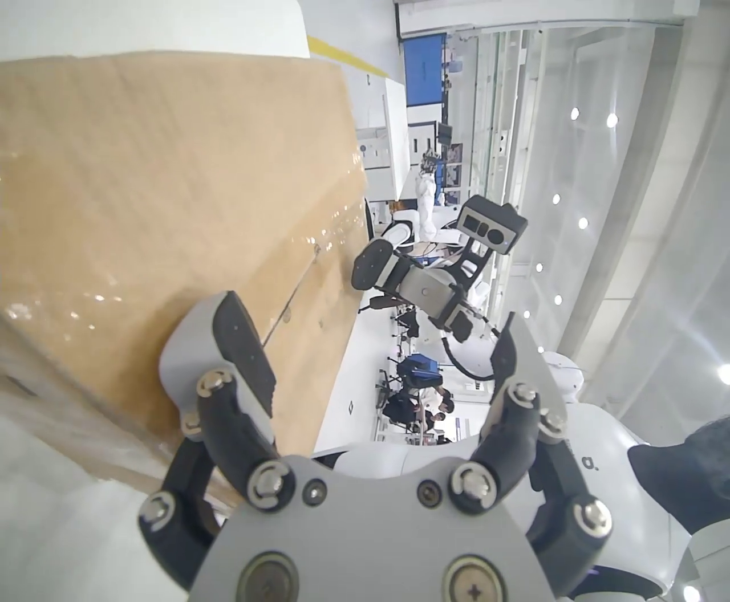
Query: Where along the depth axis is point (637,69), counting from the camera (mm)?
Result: Approx. 5117mm.
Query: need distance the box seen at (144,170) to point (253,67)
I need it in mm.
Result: Approx. 89mm.
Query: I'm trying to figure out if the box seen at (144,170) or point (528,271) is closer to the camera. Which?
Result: The box seen at (144,170).
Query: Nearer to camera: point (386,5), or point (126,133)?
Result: Point (126,133).
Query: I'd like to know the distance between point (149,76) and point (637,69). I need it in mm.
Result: Approx. 9185mm.
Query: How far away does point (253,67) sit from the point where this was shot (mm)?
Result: Approx. 131mm.
